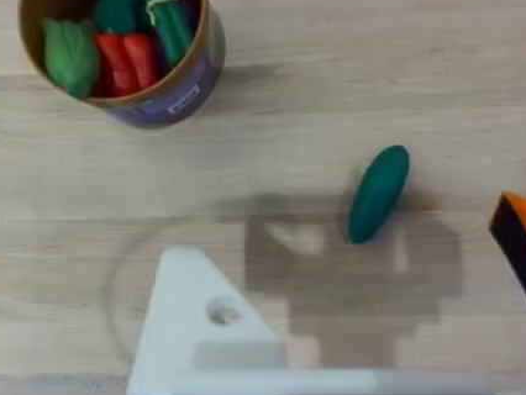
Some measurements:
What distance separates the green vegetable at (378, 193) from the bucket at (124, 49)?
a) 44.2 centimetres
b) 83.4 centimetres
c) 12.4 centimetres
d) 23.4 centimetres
d
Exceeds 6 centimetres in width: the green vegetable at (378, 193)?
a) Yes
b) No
b
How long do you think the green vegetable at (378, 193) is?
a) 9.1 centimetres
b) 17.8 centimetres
a
